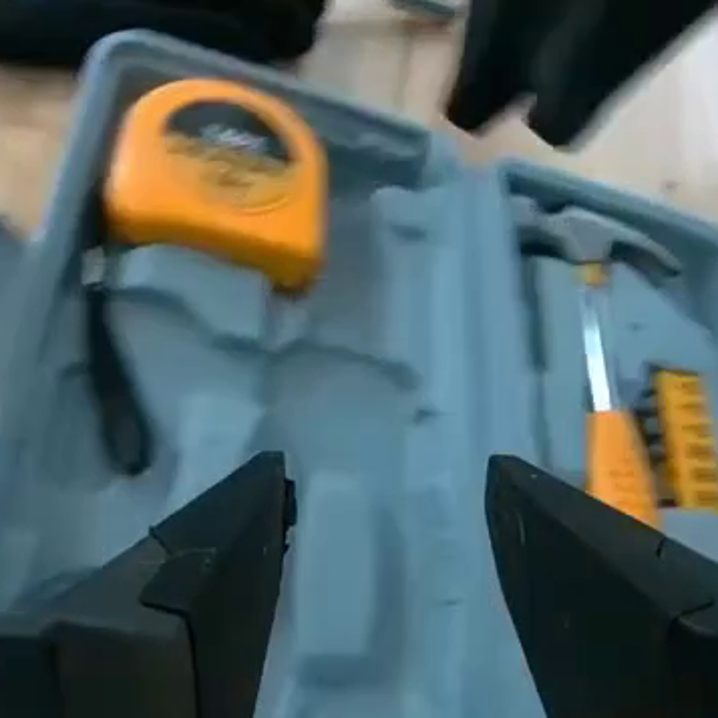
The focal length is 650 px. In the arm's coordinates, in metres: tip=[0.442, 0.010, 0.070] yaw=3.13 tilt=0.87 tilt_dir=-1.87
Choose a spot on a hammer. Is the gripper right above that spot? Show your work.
Hammer: pixel (592, 240)
Going straight down, the gripper lands at: (275, 565)
Error right in the picture ≈ 0.112 m
Error up in the picture ≈ 0.122 m
Picture right, in the arm's axes = (cos(yaw), sin(yaw)) = (cos(3.13), sin(3.13)) = (-1.000, 0.012)
Picture up, in the arm's axes = (-sin(yaw), cos(yaw)) = (-0.012, -1.000)
Move = error right * picture right + error up * picture up = 0.112 * (-1.000, 0.012) + 0.122 * (-0.012, -1.000) = (-0.113, -0.121) m
Target = tip + move = (0.442, 0.010) + (-0.113, -0.121) = (0.329, -0.111) m
Length of the move = sqrt((-0.113)^2 + (-0.121)^2) = 0.166 m
Lined up (within 0.02 m)? 0.166 >= 0.02, so no
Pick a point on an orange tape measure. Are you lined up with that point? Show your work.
Orange tape measure: pixel (212, 180)
Going straight down, the gripper lands at: (275, 565)
Error right in the picture ≈ -0.031 m
Error up in the picture ≈ 0.100 m
Picture right, in the arm's axes = (cos(yaw), sin(yaw)) = (cos(3.13), sin(3.13)) = (-1.000, 0.012)
Picture up, in the arm's axes = (-sin(yaw), cos(yaw)) = (-0.012, -1.000)
Move = error right * picture right + error up * picture up = -0.031 * (-1.000, 0.012) + 0.100 * (-0.012, -1.000) = (0.030, -0.100) m
Target = tip + move = (0.442, 0.010) + (0.030, -0.100) = (0.472, -0.090) m
Length of the move = sqrt(0.030^2 + (-0.100)^2) = 0.104 m
Lined up (within 0.02 m)? 0.104 >= 0.02, so no
